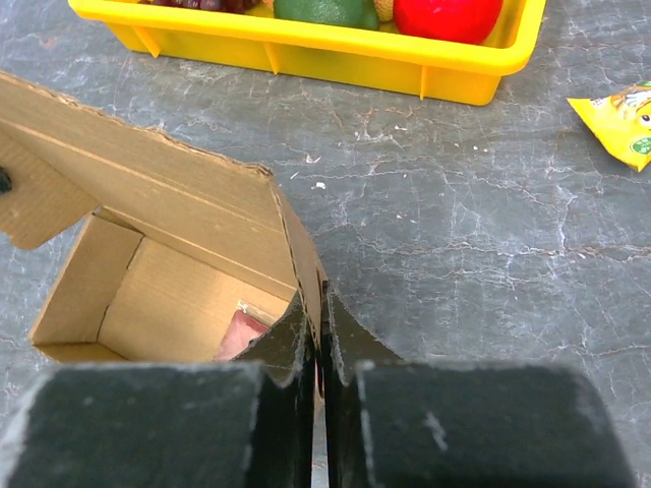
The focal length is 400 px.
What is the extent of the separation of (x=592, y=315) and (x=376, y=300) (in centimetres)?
13.2

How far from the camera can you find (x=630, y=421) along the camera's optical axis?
22.1 cm

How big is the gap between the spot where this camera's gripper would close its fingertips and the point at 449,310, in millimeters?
139

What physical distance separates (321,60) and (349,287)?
0.17 m

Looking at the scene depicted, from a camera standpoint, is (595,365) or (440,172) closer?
(595,365)

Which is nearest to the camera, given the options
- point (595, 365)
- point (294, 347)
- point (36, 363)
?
point (294, 347)

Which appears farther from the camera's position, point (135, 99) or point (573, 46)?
point (135, 99)

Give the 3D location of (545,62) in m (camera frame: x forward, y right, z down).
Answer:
(0.304, 0.172, -0.141)

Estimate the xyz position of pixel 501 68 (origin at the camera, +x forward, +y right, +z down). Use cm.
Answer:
(24.3, 11.0, -10.8)

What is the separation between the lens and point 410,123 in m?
0.31

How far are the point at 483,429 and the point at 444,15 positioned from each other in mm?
298

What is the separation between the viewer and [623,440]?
21.8cm

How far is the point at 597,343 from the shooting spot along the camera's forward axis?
0.774ft

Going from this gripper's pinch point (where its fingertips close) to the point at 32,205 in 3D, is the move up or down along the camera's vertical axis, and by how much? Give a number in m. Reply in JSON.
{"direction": "up", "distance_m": 0.039}

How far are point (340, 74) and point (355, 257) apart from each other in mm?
149

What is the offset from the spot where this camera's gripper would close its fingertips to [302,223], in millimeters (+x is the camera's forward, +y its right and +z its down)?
(147, -13, -34)

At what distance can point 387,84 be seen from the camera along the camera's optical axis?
0.31m

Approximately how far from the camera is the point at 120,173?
6.54 inches

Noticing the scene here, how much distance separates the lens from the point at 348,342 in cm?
9.1

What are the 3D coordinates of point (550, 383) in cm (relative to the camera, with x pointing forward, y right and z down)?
(3.3, 1.9, 1.2)

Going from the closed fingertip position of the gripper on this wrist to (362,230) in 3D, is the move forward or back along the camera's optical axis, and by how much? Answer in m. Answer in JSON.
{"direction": "forward", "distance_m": 0.136}

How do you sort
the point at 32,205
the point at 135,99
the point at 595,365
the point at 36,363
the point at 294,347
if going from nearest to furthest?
the point at 294,347
the point at 32,205
the point at 595,365
the point at 36,363
the point at 135,99

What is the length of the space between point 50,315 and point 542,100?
0.38 m

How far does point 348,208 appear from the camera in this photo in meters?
0.29

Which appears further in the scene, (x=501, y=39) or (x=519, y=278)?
(x=501, y=39)

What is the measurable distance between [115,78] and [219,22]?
153 mm

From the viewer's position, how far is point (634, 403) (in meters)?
0.22
